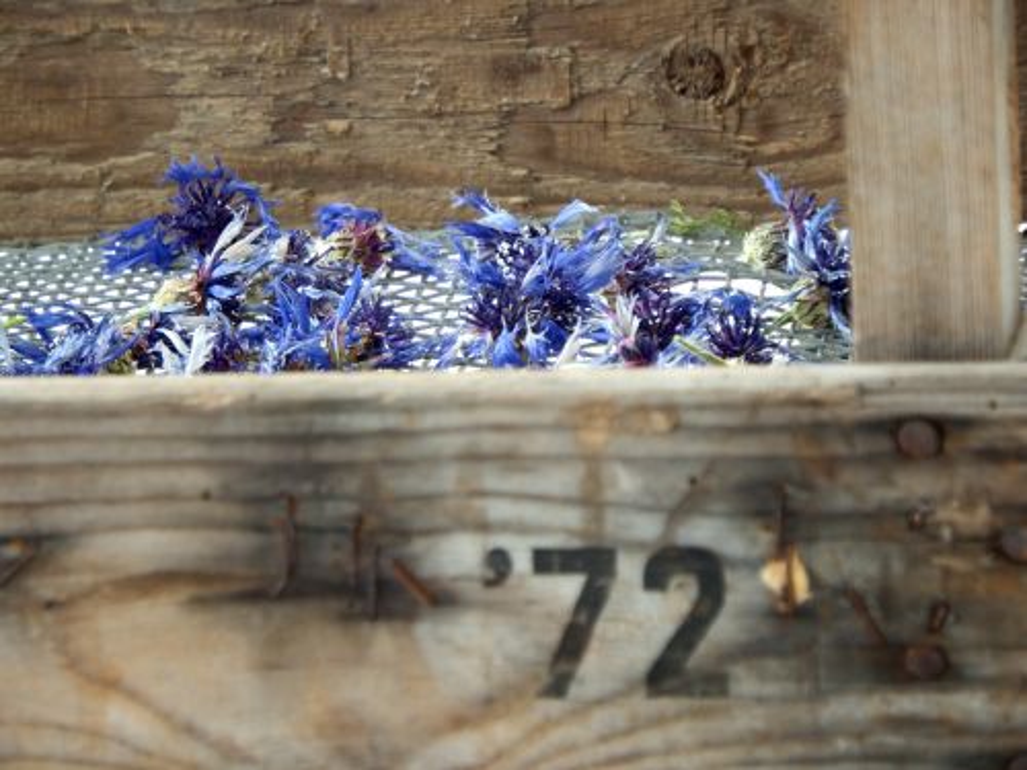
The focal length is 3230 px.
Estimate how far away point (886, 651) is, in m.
0.602
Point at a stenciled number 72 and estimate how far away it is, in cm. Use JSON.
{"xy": [652, 582], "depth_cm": 60.0}
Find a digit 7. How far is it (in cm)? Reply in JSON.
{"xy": [582, 608], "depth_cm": 60.3}
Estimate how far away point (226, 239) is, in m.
0.826
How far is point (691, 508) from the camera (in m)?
0.599
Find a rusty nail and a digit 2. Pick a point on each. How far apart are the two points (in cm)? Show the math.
Rusty nail: pixel (286, 547), depth ≈ 60.5 cm
Digit 2: pixel (693, 623), depth ≈ 60.2 cm
Difference in the image plane ≈ 7.7 cm
Depth difference = 60.5 − 60.2 = 0.3 cm
Distance = √(difference in the image plane² + depth difference²) = √(7.7² + 0.3²) = 7.7 cm
